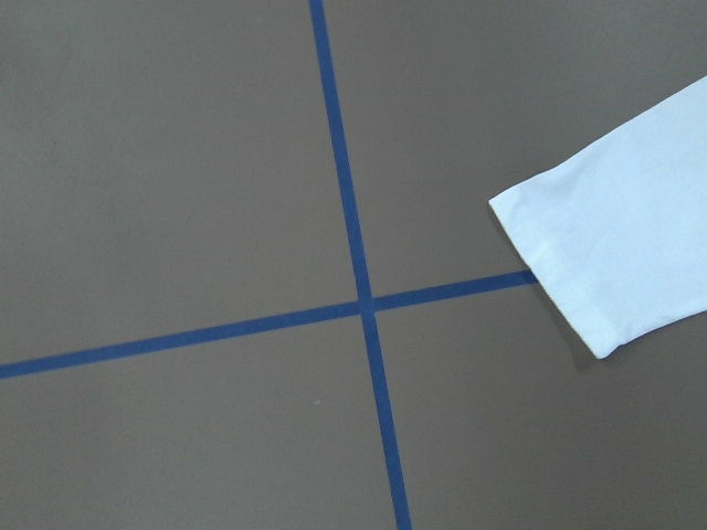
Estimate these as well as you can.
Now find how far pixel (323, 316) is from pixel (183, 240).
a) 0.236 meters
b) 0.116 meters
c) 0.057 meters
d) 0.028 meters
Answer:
b) 0.116 meters
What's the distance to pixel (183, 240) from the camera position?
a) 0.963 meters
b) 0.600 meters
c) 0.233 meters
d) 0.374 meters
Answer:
d) 0.374 meters
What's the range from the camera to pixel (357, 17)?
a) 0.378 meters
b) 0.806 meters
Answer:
a) 0.378 meters
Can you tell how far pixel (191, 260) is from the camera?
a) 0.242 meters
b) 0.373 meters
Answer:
b) 0.373 meters
